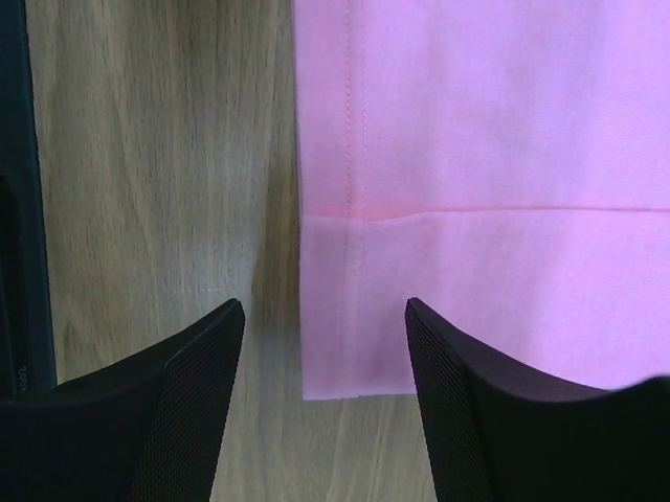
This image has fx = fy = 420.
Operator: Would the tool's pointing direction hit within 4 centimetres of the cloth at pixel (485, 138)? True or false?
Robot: False
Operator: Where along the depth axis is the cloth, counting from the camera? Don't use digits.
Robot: Fourteen centimetres
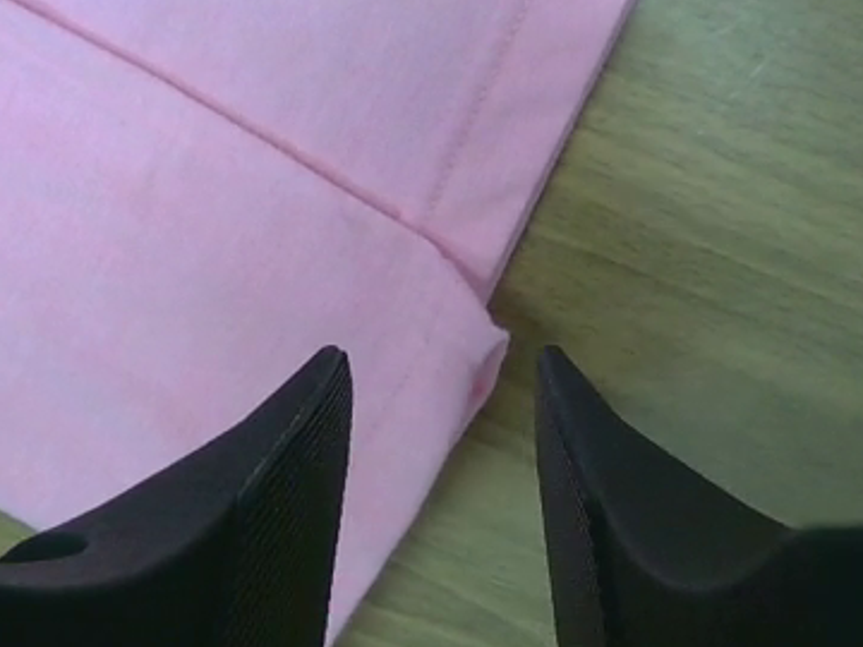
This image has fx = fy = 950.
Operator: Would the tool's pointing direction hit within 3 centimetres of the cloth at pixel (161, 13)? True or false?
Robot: False
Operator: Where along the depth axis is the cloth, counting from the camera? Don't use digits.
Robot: Nineteen centimetres
